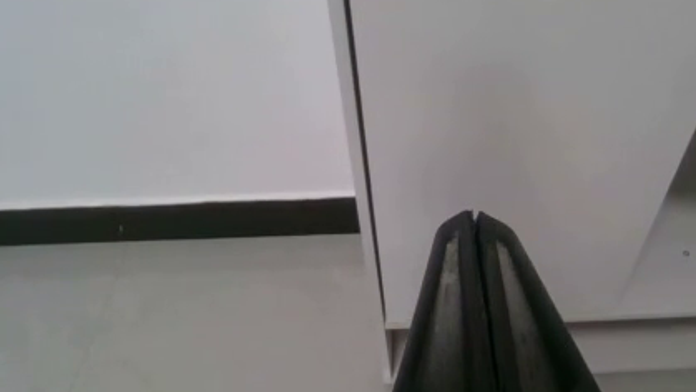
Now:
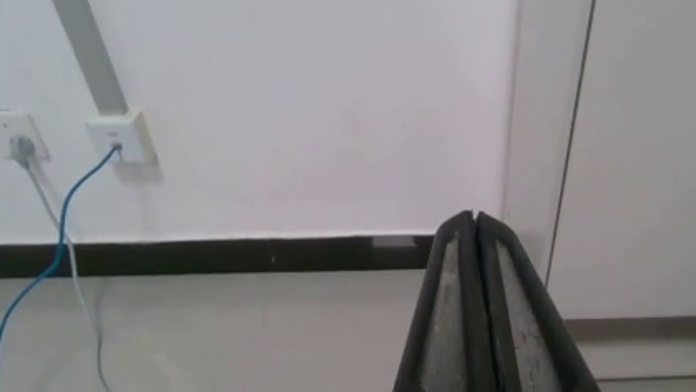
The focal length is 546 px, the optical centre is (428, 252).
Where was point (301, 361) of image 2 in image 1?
[136, 354]
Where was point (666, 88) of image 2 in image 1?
[470, 63]
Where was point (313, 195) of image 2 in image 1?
[142, 158]
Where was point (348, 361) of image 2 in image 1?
[189, 354]
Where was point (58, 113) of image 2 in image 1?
out of view
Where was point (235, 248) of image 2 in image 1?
[66, 218]
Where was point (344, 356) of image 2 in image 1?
[186, 348]
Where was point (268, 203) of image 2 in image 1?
[91, 168]
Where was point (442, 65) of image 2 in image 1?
out of view
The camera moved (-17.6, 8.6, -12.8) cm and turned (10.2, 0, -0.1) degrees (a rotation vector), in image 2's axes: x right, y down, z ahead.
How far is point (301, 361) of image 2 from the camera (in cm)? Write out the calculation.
Match in image 1: (136, 354)
Lens distortion: small
Without the rotation = (136, 354) rotated by (-10.2, 0, 0.1) degrees = (121, 459)
Disparity in x = 121 - 301 = -180 px
Pixels from centre = 121 - 428 = -307 px
Depth = (focal length × move right - pixels from centre × move ahead) / disparity = (546 × (-17.6) - (-307) × (-12.8)) / (-180) = (-9609.6 - 3929.6) / (-180) = -13539.2 / (-180) = 75.2 cm
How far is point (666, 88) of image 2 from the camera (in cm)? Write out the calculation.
Match in image 1: (470, 63)
Lens distortion: small
Without the rotation = (470, 63) rotated by (-10.2, 0, 0.1) degrees = (468, 167)
Disparity in x = 468 - 666 = -198 px
Pixels from centre = 468 - 428 = 40 px
Depth = (focal length × move right - pixels from centre × move ahead) / disparity = (546 × (-17.6) - 40 × (-12.8)) / (-198) = (-9609.6 - (-512)) / (-198) = -9097.6 / (-198) = 45.9 cm
